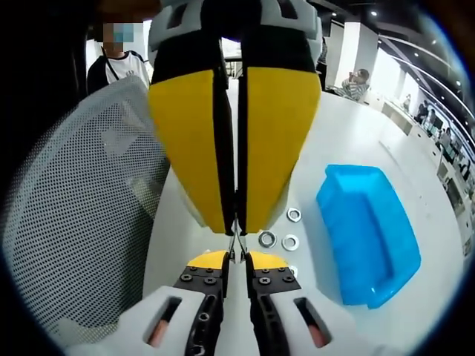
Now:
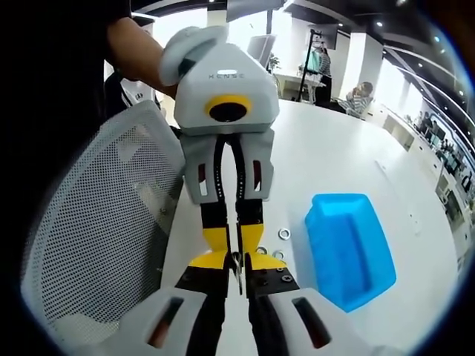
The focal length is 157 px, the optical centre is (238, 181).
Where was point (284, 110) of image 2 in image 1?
hidden
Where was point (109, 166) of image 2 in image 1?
[86, 144]
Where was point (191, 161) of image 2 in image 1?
moved
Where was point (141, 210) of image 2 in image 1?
[121, 194]
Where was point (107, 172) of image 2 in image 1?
[84, 150]
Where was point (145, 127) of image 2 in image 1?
[128, 103]
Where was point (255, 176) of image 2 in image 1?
moved
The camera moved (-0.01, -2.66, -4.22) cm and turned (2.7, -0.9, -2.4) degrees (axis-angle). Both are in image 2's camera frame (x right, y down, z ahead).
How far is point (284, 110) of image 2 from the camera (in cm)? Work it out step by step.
Same point in image 1: hidden, so can't triangulate
Depth ~ 58.0 cm
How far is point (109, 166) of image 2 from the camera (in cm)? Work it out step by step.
Same point in image 1: (86, 144)
Lens distortion: too large to triangulate
Depth ~ 16.6 cm
